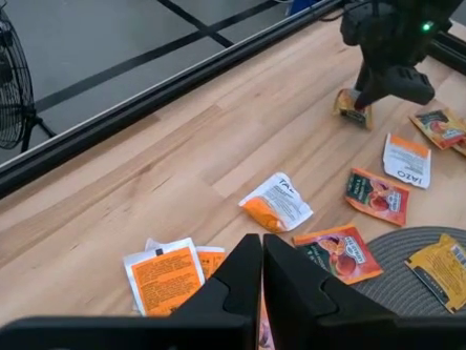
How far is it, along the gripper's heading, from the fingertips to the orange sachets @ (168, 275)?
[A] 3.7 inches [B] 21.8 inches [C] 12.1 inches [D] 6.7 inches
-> [D] 6.7 inches
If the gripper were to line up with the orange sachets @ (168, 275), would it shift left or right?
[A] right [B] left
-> [B] left
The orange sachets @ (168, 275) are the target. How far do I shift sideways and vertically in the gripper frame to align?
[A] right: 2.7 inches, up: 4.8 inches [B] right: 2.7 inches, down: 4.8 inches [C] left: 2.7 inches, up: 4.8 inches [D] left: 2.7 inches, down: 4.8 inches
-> [D] left: 2.7 inches, down: 4.8 inches
